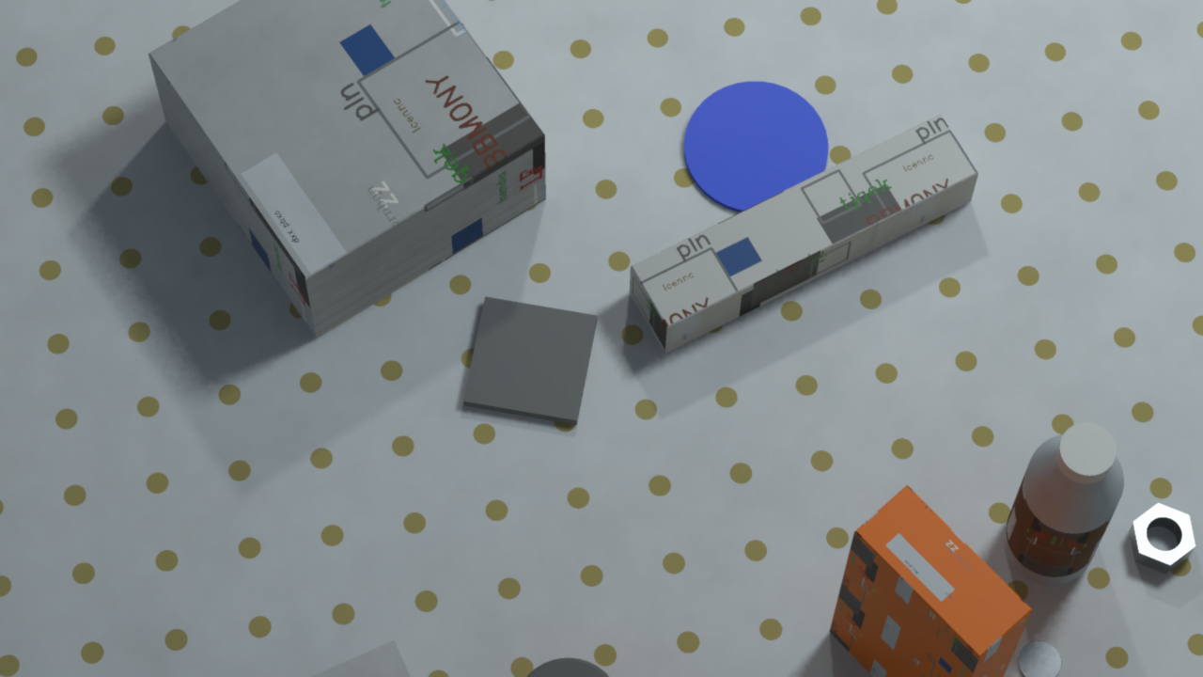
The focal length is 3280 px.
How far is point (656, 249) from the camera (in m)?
1.940
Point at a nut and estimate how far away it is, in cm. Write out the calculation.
Pixel: (1166, 521)
Edge pixels: (1131, 526), (1192, 550)
Apparent span = sqrt((1192 - 1131)^2 + (550 - 526)^2) = 66 px
Real span ≈ 3.6 cm
Distance from the camera = focal length * real span / apparent span = 3280 * 3.6 / 66 = 178.9 cm
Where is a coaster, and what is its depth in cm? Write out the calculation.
Pixel: (754, 143)
Edge pixels: (689, 170), (814, 109)
Apparent span = sqrt((814 - 689)^2 + (170 - 109)^2) = 139 px
Real span ≈ 8.5 cm
Distance from the camera = focal length * real span / apparent span = 3280 * 8.5 / 139 = 200.6 cm
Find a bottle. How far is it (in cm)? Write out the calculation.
Pixel: (1064, 505)
Edge pixels: (1021, 483), (1109, 522)
Apparent span = sqrt((1109 - 1021)^2 + (522 - 483)^2) = 96 px
Real span ≈ 5.2 cm
Distance from the camera = focal length * real span / apparent span = 3280 * 5.2 / 96 = 177.7 cm
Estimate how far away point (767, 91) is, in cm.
197.6
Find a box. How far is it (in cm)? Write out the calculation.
Pixel: (351, 140)
Edge pixels: (222, 202), (479, 46)
Apparent span = sqrt((479 - 222)^2 + (202 - 46)^2) = 301 px
Real span ≈ 17.8 cm
Distance from the camera = focal length * real span / apparent span = 3280 * 17.8 / 301 = 194.0 cm
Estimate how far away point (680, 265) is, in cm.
189.2
